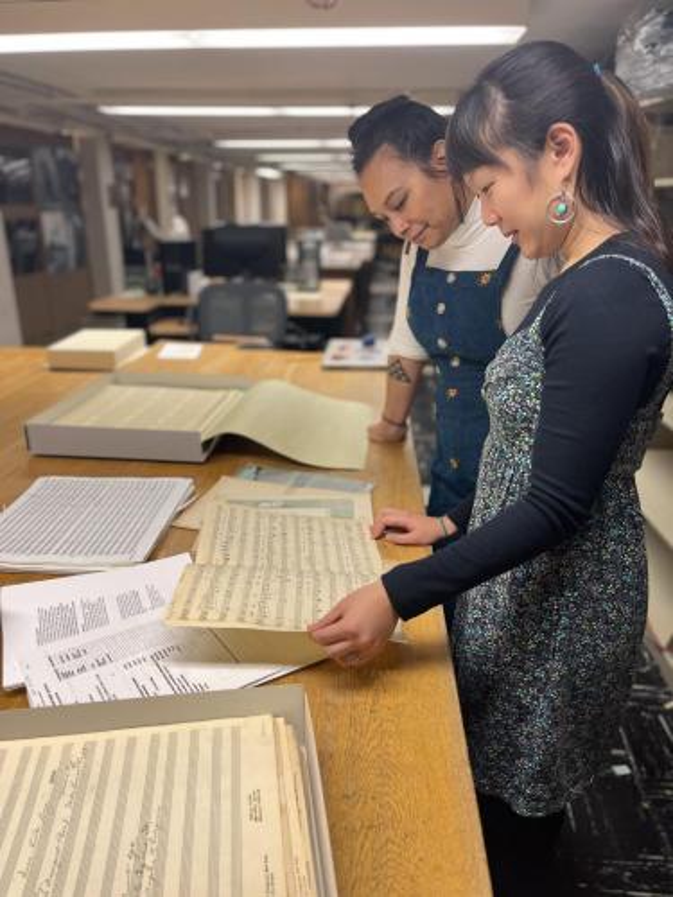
Operator: Please estimate the real-world length of the sheet music page at (257, 596), taking its longest visible dimension. (Unit: feet)
Robot: 1.0
Operator: Which of the sheet music page at (257, 596) or the person wearing denim overalls at (438, 287) is the shorter distance from the camera?
Robot: sheet music page
Operator: From where this photo was taken, how far away is the denim overall bib at (458, 365) in feet?
Robot: 6.5
